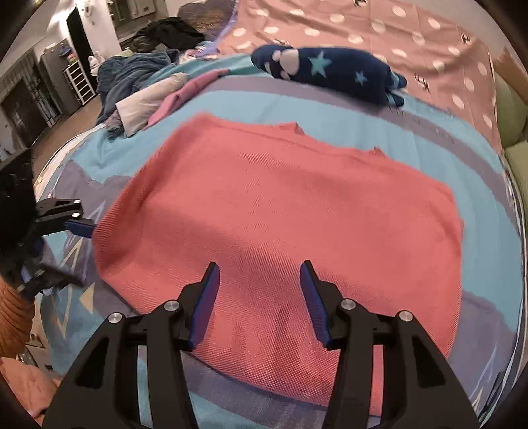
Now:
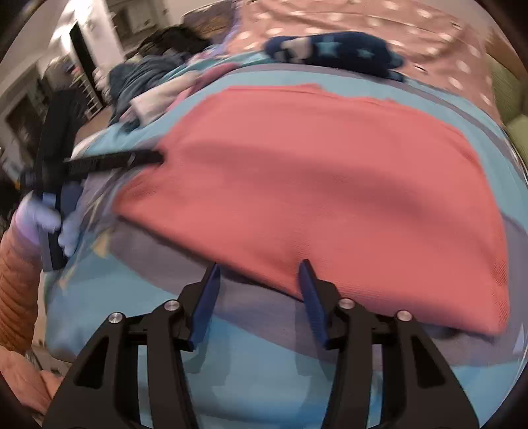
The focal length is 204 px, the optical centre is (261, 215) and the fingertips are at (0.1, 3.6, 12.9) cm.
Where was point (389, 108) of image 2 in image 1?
[372, 164]
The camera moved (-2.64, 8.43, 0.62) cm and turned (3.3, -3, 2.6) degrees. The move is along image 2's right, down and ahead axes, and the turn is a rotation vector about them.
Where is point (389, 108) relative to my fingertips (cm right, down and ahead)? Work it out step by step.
In image 1: (372, 164)
Lens distortion: too large to triangulate
Depth by eye ≈ 19.6 cm
Right of the camera ≈ 16.5 cm
Down from the camera ≈ -13.6 cm
Offset = (right, down, depth) − fingertips = (16.5, -13.6, 19.6) − (0.1, 3.6, 12.9) = (16.4, -17.2, 6.7) cm
Would closing now pinch that exact spot? no
